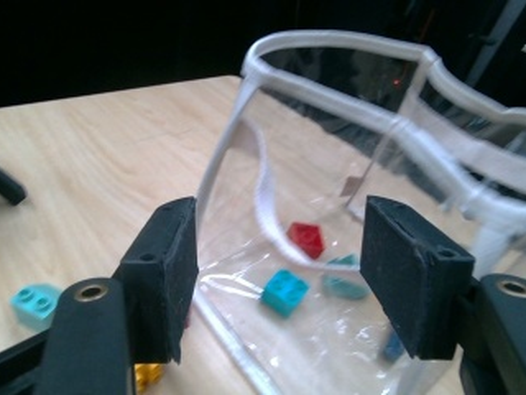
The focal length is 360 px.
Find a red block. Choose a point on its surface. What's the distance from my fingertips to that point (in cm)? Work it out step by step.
Where the fingertips would meet: at (279, 218), depth ≈ 11.2 cm
Red block: at (303, 232), depth ≈ 37.0 cm
Ahead = object depth − fingertip depth = 37.0 − 11.2 = 25.8 cm
Right of the fingertips ≈ 4.5 cm
Down from the fingertips ≈ 3.0 cm
Straight-line distance = √(ahead² + right² + down²) = √(25.8² + 4.5² + 3.0²) = 26.4 cm
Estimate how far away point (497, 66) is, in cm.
162.3
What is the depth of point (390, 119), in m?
0.200
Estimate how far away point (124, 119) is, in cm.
53.4
